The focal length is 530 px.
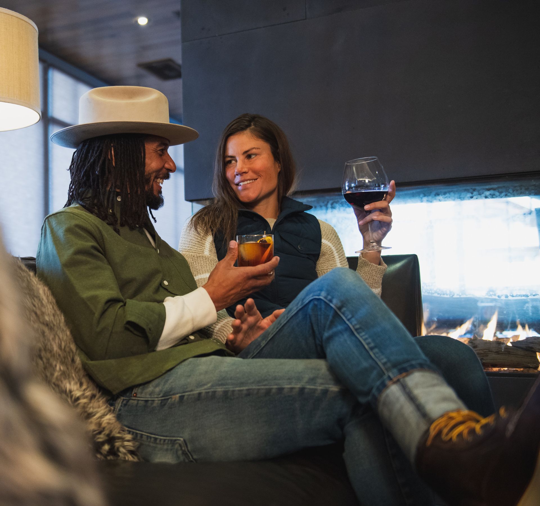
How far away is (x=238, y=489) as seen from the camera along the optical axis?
84cm

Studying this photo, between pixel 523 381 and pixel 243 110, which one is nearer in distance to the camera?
pixel 523 381

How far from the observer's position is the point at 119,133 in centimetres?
150

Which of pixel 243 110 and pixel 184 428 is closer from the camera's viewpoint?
pixel 184 428

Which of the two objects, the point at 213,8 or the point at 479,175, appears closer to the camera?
the point at 479,175

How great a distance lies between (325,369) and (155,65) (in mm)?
4796

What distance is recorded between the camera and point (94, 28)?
4461mm

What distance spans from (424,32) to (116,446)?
8.28 ft

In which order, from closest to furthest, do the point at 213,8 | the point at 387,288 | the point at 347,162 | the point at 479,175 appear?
1. the point at 347,162
2. the point at 387,288
3. the point at 479,175
4. the point at 213,8

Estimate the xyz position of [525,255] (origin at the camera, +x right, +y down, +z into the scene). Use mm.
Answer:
(1284, 13, 2656)

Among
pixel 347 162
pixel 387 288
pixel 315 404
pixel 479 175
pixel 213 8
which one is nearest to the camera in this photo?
pixel 315 404

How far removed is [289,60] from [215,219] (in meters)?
1.45

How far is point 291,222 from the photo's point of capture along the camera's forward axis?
205 cm

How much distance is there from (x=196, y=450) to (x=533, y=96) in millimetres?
2387

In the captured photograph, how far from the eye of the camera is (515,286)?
266 cm

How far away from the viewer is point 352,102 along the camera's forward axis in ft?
9.29

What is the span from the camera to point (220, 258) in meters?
1.90

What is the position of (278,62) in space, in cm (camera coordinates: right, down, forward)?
(5, -107, 298)

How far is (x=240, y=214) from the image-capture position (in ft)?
6.64

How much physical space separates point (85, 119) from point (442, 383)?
1215mm

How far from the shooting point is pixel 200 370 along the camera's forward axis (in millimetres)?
1080

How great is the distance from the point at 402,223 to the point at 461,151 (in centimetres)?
47

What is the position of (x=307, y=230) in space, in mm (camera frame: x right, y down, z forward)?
(145, -88, 2041)
